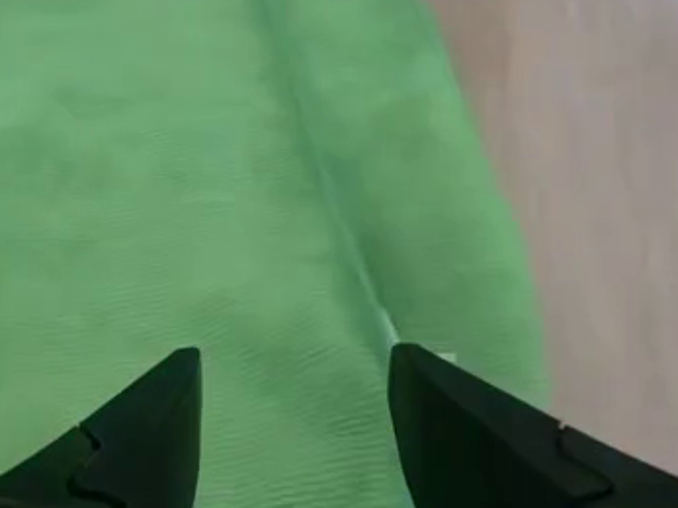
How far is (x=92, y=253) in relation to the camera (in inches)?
7.63

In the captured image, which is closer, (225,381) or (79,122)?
(225,381)

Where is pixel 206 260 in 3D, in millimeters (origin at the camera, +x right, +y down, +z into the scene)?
(-42, 2, 196)

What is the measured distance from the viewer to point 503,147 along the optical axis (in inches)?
9.02

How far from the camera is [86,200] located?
202mm

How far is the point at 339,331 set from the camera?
7.02 inches

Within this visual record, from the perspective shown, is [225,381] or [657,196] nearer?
[225,381]

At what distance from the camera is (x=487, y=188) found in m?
0.216

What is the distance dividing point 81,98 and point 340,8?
10.9 centimetres

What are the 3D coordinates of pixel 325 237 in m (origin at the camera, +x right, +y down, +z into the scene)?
(-0.005, -0.005, 0.200)

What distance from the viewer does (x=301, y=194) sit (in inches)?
8.30

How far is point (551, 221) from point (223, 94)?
0.121m

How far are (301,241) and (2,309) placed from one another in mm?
94

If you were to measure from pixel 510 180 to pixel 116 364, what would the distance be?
0.462 feet

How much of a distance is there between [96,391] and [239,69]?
0.133 metres

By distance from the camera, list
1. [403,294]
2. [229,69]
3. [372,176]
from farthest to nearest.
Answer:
[229,69], [372,176], [403,294]

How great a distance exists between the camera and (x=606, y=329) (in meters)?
0.197

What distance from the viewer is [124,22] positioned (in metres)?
0.244

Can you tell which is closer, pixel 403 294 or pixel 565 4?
pixel 403 294

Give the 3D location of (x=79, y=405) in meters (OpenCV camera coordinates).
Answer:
(-0.072, 0.042, 0.166)

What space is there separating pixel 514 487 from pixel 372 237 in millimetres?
137

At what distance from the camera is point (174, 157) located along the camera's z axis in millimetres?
216

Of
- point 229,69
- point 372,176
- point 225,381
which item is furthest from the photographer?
point 229,69
